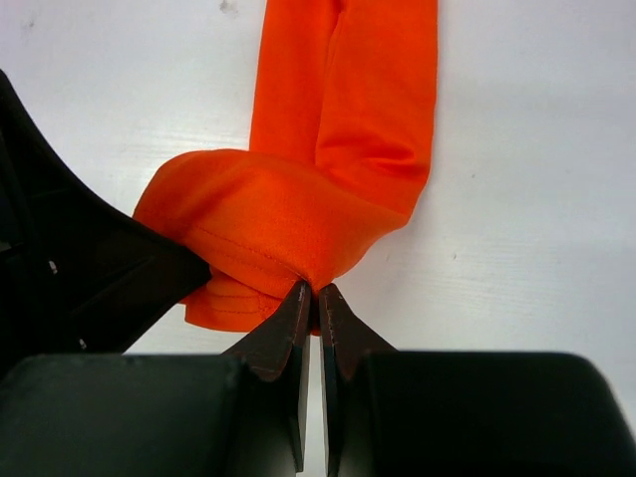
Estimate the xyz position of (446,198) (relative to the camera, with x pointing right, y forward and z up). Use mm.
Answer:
(104, 318, 32)

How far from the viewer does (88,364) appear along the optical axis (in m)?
0.033

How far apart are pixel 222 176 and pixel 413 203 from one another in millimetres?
188

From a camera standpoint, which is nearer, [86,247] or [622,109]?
[86,247]

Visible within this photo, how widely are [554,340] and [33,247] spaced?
0.327 meters

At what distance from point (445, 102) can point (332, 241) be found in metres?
0.237

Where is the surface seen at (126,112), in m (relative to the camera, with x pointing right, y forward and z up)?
(-0.174, 0.351, 0.115)

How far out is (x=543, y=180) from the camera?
316mm

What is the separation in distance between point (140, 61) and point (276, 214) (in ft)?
0.977

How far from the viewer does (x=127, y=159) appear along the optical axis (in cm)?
34.3

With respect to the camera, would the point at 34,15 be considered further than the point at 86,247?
Yes

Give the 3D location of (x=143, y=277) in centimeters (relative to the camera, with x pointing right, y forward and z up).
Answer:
(-7.1, 15.9, -1.6)

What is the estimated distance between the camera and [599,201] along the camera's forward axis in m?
0.310

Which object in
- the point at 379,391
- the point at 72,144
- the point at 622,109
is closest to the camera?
the point at 379,391

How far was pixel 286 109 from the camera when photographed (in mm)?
332

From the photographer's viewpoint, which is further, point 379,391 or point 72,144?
point 72,144

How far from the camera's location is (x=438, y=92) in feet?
1.093

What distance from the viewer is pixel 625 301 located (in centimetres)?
29.6

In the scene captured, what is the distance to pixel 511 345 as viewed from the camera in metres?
0.297

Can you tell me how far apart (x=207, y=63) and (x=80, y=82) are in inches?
4.81

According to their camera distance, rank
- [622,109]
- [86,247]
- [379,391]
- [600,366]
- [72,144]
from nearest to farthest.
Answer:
[379,391], [86,247], [600,366], [622,109], [72,144]

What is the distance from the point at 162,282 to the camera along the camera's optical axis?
167 millimetres

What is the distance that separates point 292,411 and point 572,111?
0.361 metres
